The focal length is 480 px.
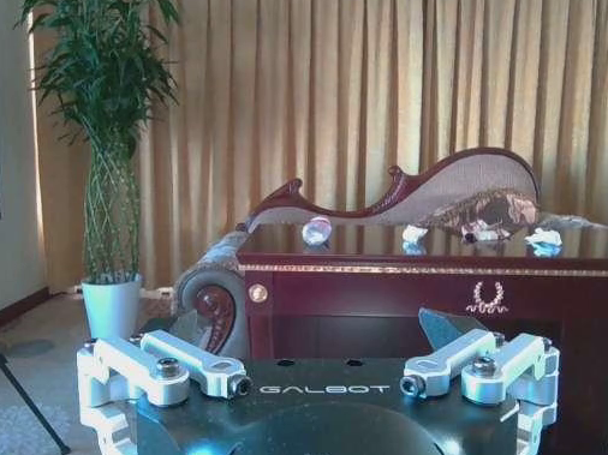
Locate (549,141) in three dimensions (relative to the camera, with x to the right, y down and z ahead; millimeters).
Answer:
(1662, -588, 3238)

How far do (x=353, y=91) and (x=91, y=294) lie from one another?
80.78 inches

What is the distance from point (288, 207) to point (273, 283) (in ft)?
5.159

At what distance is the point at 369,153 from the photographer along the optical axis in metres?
3.219

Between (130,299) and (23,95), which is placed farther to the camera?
(23,95)

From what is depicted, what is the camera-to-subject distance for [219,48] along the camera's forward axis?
312.7 centimetres

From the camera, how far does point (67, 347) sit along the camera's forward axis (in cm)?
253.5

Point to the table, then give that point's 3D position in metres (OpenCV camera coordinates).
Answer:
[440, 270], at (0.318, 0.100, 1.126)

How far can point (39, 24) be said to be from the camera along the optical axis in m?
2.394

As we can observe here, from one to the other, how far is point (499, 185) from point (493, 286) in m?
1.659

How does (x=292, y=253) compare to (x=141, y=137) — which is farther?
(x=141, y=137)

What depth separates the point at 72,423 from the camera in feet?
6.016

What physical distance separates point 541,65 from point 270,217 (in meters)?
2.137

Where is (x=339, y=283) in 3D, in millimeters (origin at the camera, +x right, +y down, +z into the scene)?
(83, 134, 1140)

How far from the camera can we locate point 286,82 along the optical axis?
124.51 inches

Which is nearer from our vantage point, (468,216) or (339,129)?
(468,216)

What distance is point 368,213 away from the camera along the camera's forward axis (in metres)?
2.727

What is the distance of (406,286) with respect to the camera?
1137mm
